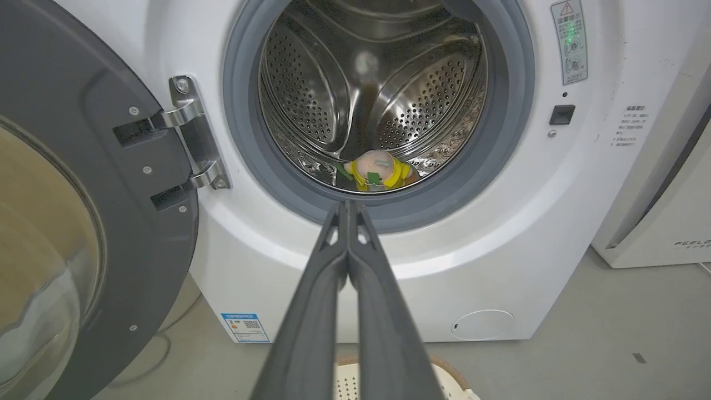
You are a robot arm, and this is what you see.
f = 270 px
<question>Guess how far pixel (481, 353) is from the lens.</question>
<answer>55 cm</answer>
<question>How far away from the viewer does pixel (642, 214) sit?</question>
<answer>59 cm</answer>
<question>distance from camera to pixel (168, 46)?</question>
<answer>27 cm</answer>
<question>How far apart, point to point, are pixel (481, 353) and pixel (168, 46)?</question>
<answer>71 cm</answer>
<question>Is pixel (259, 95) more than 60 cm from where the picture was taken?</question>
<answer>nope</answer>
